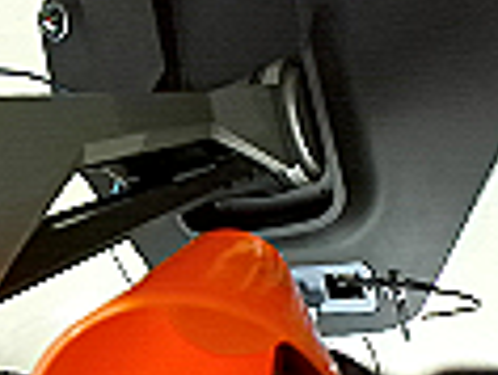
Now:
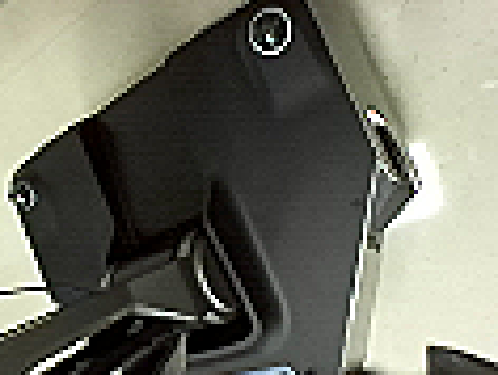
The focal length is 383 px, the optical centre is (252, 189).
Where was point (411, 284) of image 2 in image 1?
[488, 230]
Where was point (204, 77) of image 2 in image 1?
out of view
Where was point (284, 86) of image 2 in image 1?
out of view
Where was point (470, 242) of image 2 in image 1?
out of view
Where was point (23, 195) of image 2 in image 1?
[54, 21]
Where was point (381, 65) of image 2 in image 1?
out of view
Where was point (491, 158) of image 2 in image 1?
out of view
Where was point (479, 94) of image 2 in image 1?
out of view
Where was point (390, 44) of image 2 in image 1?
out of view
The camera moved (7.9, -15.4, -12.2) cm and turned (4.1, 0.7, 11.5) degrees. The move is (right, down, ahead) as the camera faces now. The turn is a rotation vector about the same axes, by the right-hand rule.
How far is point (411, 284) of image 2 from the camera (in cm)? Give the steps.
In image 1: (488, 230)
Lens distortion: small
Corrected for the turn = (488, 230) rotated by (-4.1, -0.7, -11.5) degrees = (489, 210)
Shift in x = 489 - 411 = 78 px
Pixels from centre = 489 - 252 = 237 px
Depth = (focal length * move right - pixels from centre * move ahead) / shift = (383 * 7.9 - 237 * (-12.2)) / 78 = (3025.7 - (-2891.4)) / 78 = 5917.1 / 78 = 75.9 cm
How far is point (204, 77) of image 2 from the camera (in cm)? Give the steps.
In image 1: out of view, so can't triangulate
Estimated depth ≈ 51.1 cm
